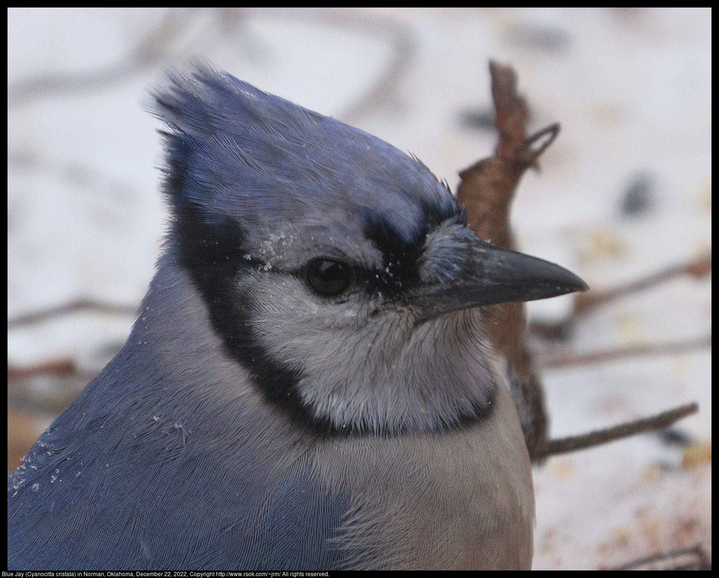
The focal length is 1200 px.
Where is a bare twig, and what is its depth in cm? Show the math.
Position in the image: (509, 318)
Endpoints: (492, 63), (598, 442)
Apparent span = √((598 − 492)² + (442 − 63)²) = 394 px
Actual span ≈ 6.7 cm
Depth = focal length × actual span ÷ apparent span = 1200 × 6.7 ÷ 394 = 20.4 cm
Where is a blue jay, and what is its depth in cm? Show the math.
Position in the image: (293, 367)
Endpoints: (159, 569), (422, 164)
Apparent span = √((422 − 159)² + (569 − 164)²) = 483 px
Actual span ≈ 6.7 cm
Depth = focal length × actual span ÷ apparent span = 1200 × 6.7 ÷ 483 = 16.6 cm
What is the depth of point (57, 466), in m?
0.17
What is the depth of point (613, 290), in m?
0.30
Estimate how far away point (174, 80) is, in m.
0.17
